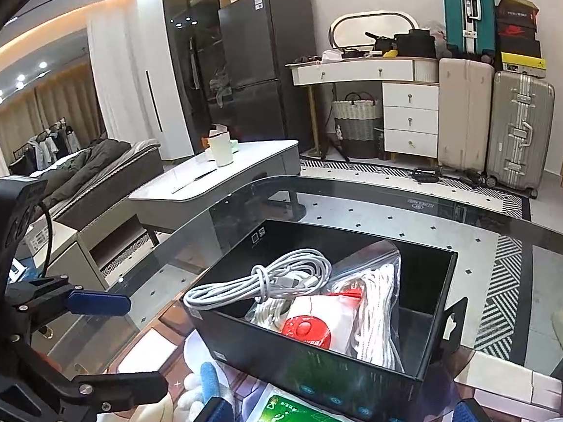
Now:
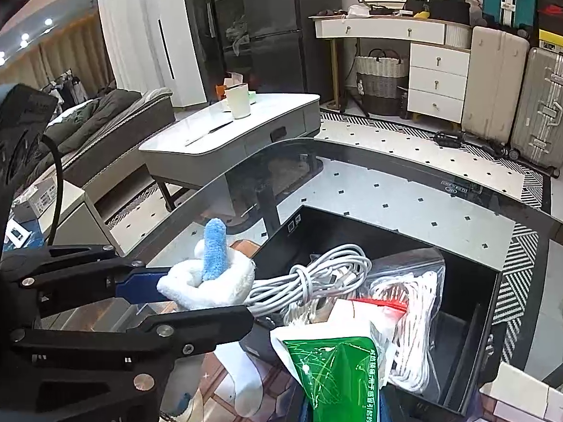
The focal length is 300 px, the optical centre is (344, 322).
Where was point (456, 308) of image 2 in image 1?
[423, 305]
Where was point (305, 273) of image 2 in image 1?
[263, 271]
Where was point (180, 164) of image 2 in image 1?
[167, 211]
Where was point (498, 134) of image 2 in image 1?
[473, 163]
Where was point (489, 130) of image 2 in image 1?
[464, 161]
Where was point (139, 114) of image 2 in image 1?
[129, 165]
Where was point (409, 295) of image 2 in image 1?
[367, 287]
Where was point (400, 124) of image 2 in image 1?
[379, 165]
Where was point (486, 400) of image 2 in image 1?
[463, 389]
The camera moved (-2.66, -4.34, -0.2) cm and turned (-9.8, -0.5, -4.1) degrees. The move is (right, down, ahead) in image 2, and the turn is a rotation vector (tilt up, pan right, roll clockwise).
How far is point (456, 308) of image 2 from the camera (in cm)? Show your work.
Match in image 1: (423, 305)
Lens distortion: too large to triangulate
Estimated depth ≈ 25.0 cm
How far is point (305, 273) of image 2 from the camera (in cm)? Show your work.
Match in image 1: (263, 271)
Lens distortion: small
Corrected for the turn = (263, 271) rotated by (9.8, 0.5, 4.1) degrees = (268, 210)
Parallax in y = 210 - 273 = -63 px
Pixels from centre = 210 - 322 = -112 px
Depth = (focal length * move down - pixels from centre * move ahead) / parallax = (300 * (-4.34) - (-112) * (-0.2)) / (-63) = (-1302 - 22.4) / (-63) = -1324.4 / (-63) = 21.0 cm
